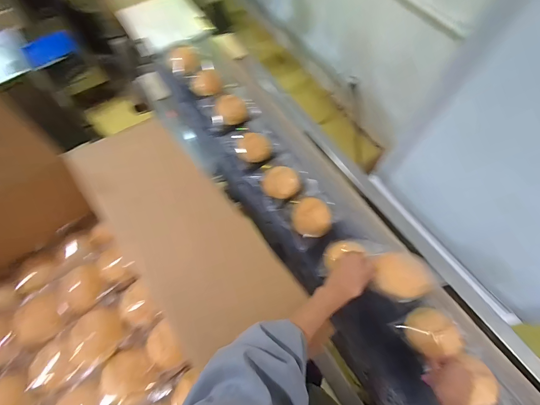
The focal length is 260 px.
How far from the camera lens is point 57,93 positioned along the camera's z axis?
2.615 feet

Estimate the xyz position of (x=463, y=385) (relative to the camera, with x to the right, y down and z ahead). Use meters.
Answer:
(0.357, 0.337, 0.485)

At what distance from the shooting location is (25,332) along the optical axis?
529 mm

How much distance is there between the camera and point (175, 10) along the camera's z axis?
3.670ft

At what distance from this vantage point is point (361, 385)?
1.884ft

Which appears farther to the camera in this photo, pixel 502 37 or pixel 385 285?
pixel 502 37

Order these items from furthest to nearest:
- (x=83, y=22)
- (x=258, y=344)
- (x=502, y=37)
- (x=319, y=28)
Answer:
(x=319, y=28) > (x=83, y=22) > (x=502, y=37) > (x=258, y=344)

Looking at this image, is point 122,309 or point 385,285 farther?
point 122,309

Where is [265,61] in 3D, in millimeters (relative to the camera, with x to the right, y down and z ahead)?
(-25, -907, 1695)

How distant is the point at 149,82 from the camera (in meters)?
0.963

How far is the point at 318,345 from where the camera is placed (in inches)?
24.07

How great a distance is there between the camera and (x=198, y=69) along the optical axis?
37.18 inches

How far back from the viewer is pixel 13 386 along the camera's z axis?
0.511 meters

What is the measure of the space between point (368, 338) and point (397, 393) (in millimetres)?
110

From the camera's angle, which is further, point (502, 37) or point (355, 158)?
point (355, 158)

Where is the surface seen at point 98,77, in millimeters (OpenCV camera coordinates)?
(-968, -706, 1483)

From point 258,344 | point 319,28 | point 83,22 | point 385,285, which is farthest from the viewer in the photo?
point 319,28

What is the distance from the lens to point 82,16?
1328 mm

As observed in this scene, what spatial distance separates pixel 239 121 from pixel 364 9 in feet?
3.590

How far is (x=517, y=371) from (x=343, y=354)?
36.5cm

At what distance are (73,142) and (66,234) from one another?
328 mm

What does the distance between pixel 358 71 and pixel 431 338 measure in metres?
1.503

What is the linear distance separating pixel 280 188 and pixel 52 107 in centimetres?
72.1
